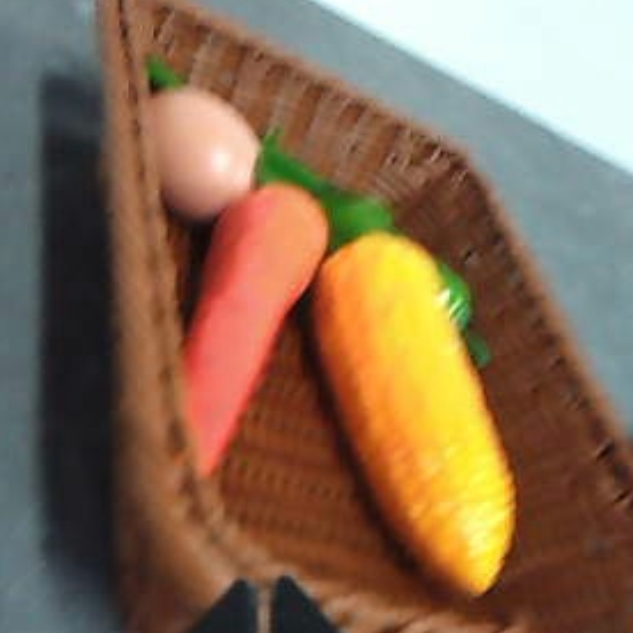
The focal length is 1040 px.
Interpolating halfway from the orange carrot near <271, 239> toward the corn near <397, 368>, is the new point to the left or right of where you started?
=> Right
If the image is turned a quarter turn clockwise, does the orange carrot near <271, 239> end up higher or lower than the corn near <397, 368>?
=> Higher
